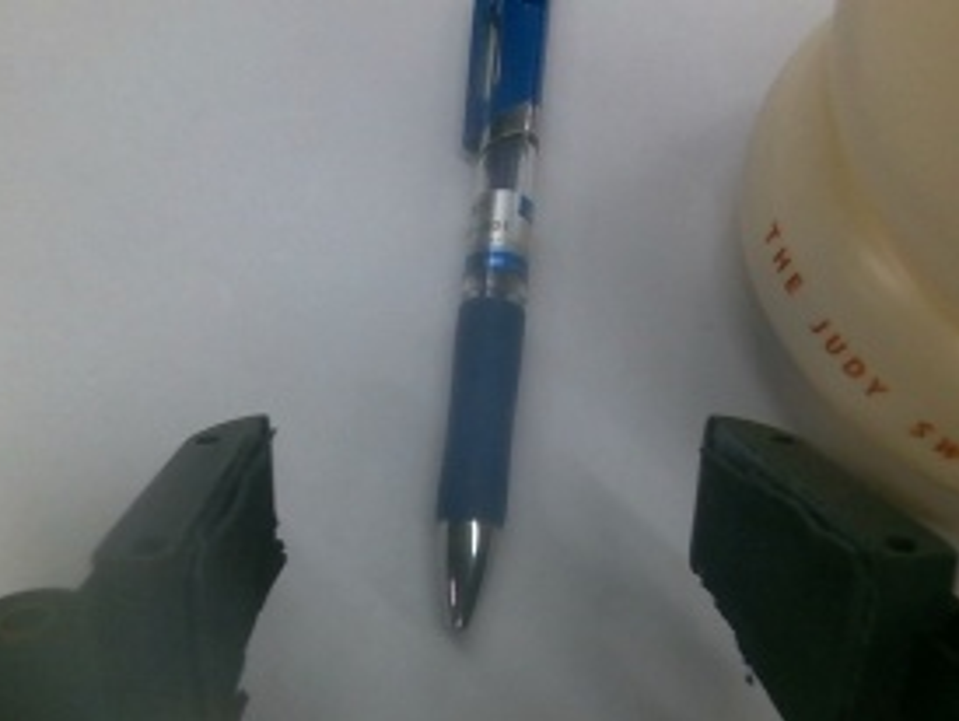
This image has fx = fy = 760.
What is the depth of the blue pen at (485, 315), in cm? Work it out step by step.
True size ≈ 1.1 cm
Opposite edges: (459, 313), (522, 318)
Size in the image = √((522 − 459)² + (318 − 313)²) = 63 px
Distance = focal length × true size / size in the image = 760 × 1.1 / 63 = 13.3 cm
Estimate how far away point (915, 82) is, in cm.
9.2
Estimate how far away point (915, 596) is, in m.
0.067
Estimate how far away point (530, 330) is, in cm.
13.9
